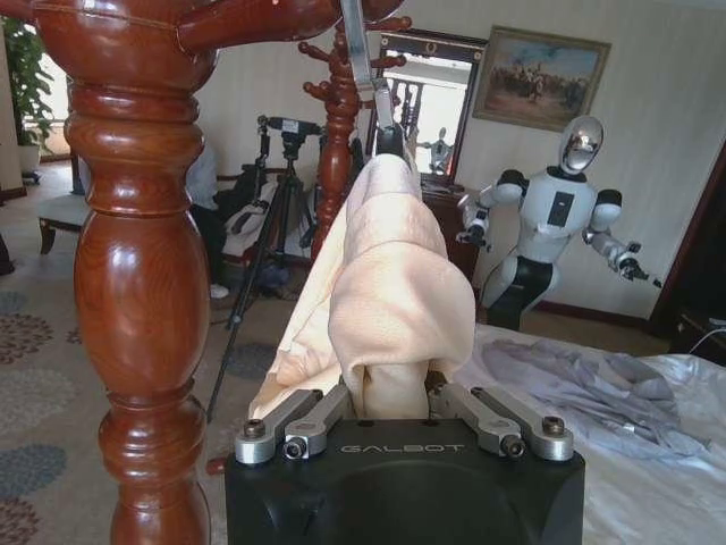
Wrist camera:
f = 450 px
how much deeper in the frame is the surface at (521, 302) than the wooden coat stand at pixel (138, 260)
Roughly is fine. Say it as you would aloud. seven feet
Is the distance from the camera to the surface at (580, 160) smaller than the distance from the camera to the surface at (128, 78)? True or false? false
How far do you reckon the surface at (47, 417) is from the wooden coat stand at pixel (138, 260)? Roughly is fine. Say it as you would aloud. six feet
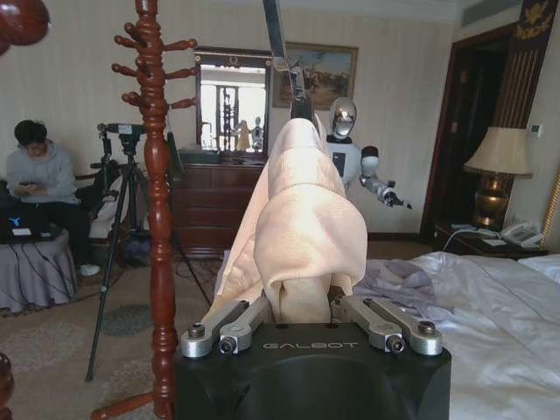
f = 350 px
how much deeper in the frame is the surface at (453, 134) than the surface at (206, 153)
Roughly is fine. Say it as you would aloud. two feet
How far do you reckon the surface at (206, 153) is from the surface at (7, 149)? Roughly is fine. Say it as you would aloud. six feet
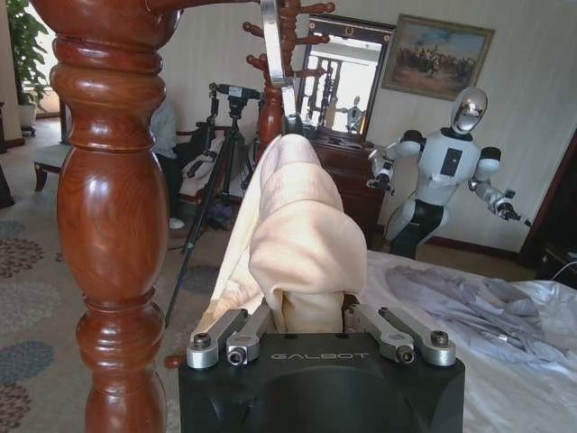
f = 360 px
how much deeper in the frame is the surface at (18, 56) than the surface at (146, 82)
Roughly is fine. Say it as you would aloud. thirteen feet
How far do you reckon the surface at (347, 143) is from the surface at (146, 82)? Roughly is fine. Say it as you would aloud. ten feet
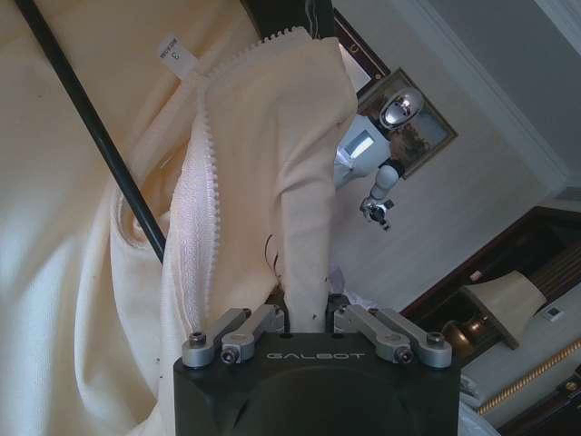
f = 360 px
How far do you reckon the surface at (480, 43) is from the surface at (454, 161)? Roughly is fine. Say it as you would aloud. three feet
